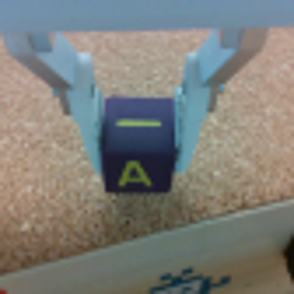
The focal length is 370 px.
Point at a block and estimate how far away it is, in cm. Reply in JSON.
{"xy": [138, 148], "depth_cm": 18.2}
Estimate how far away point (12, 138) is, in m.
0.26
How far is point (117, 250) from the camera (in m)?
0.21
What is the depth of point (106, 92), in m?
0.29
